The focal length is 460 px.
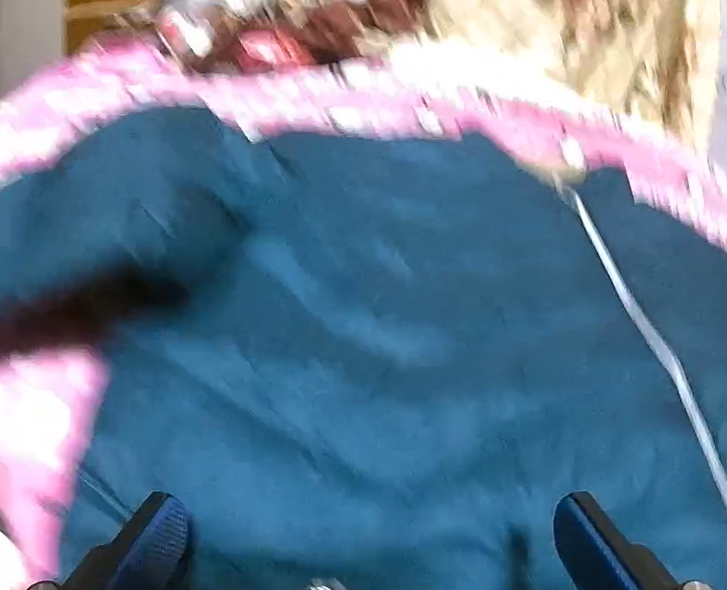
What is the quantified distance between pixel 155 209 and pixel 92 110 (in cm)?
41.4

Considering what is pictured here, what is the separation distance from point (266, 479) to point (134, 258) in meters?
0.088

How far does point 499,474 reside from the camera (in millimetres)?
139

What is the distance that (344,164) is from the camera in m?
0.312

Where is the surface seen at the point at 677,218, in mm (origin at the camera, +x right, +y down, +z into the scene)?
(323, -93, 397)

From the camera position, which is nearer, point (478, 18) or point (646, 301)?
point (646, 301)

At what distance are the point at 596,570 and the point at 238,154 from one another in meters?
0.251

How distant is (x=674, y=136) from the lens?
821mm

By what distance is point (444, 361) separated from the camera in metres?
0.180

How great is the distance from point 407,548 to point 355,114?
494mm

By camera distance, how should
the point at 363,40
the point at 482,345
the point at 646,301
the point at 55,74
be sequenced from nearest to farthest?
1. the point at 482,345
2. the point at 646,301
3. the point at 55,74
4. the point at 363,40

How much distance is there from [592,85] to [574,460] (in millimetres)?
1052

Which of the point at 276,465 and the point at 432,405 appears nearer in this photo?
the point at 276,465

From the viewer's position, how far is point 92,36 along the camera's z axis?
1.016 metres

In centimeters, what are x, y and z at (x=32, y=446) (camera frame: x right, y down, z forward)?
(-12.5, 5.1, 13.4)

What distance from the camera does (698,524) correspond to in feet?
0.419

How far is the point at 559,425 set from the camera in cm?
15.9

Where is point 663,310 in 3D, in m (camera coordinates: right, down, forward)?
(0.203, 0.003, 0.267)

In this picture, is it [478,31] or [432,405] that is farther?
[478,31]

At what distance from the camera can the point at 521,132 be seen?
0.558 m

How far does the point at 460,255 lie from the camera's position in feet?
0.827

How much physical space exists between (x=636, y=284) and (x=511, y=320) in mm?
144

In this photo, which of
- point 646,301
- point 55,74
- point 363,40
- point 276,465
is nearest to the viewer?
point 276,465
